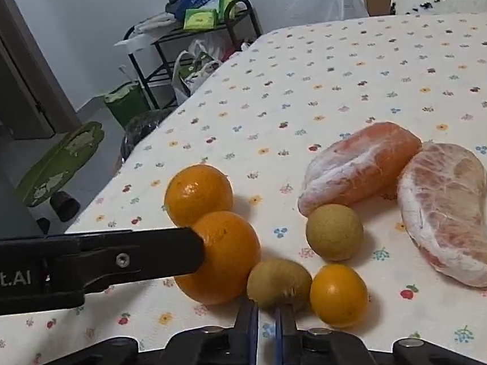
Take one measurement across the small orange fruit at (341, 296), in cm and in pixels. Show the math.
True size ≈ 2.3 cm
Opposite edges: (309, 296), (367, 296)
Apparent size = 367 − 309 = 58 px
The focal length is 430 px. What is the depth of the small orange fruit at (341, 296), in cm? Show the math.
Depth = focal length × true size / apparent size = 430 × 2.3 / 58 = 17.1 cm
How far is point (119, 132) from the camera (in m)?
2.246
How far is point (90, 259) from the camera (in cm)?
12.4
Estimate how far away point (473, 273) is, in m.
0.159
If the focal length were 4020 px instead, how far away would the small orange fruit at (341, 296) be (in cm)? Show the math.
Depth = focal length × true size / apparent size = 4020 × 2.3 / 58 = 159.4 cm
